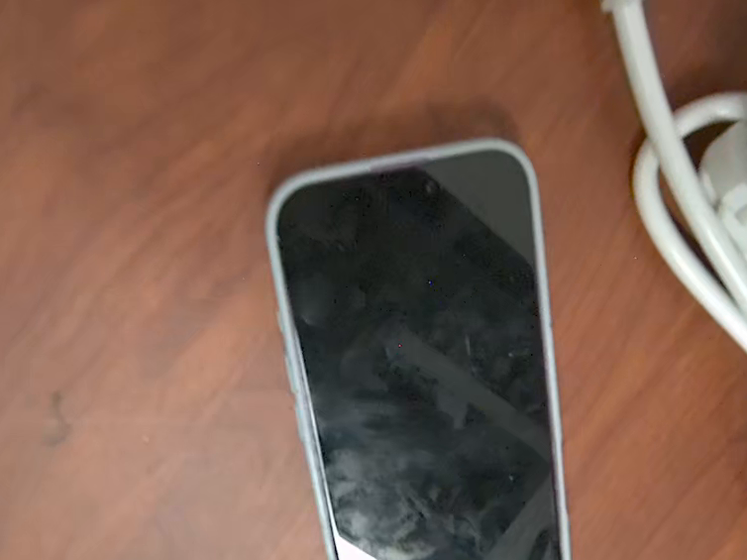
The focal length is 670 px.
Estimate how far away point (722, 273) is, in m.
0.19
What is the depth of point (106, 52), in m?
0.17
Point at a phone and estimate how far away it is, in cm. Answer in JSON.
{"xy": [406, 241], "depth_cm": 18.3}
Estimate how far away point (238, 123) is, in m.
0.18
